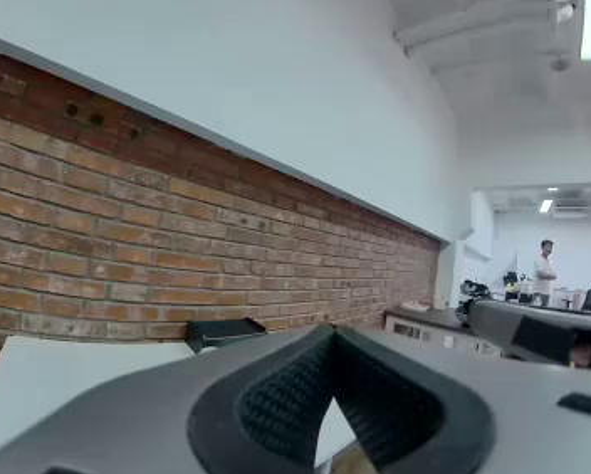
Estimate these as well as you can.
Is the spot at pixel x=467, y=91 farther from the camera than the spot at pixel x=385, y=294?
Yes
Does the spot at pixel x=316, y=143 fall at a range of less than 0.7 m from the camera?
No
Depth reading at the spot at pixel x=363, y=362? In m, please.
0.1 m
